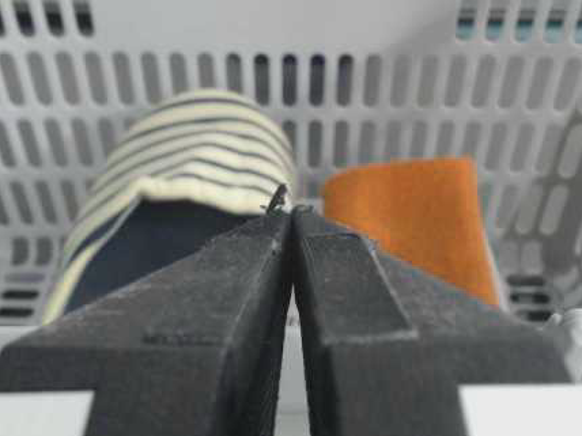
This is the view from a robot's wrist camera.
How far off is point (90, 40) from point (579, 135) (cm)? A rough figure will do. 30
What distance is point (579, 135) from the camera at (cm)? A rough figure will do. 54
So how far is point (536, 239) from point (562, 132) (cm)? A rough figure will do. 8
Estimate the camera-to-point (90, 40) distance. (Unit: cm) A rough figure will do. 48
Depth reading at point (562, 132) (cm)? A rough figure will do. 54
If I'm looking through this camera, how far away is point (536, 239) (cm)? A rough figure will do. 58
